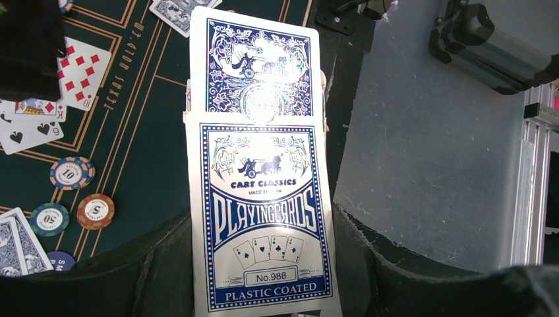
(1) Say the depth of point (404, 209).
Solution: 0.493 m
(2) What's the depth to point (20, 130)?
Solution: 0.348 m
(3) what is distance of point (19, 99) to the camera
Solution: 0.238 m
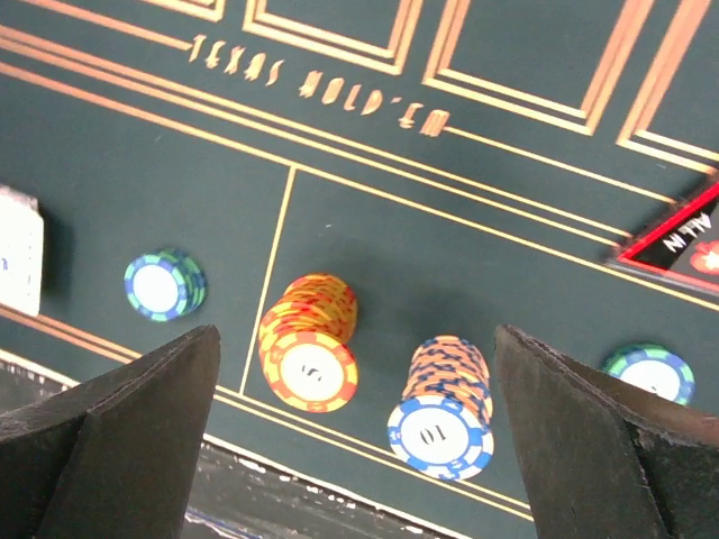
(4) Say the depth of point (576, 130).
Solution: 0.220 m
(5) What's the depth to point (365, 503)?
Solution: 0.317 m
(6) what is distance of point (106, 88) to the camera
Solution: 0.261 m
